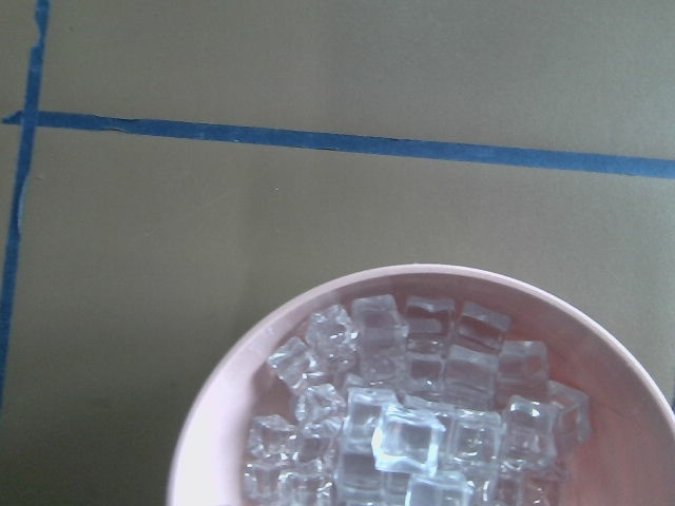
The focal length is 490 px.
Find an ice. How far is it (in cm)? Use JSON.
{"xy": [408, 434], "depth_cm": 22.4}
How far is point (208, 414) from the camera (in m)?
0.204
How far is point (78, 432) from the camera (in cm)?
30.6
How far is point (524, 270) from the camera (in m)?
0.276
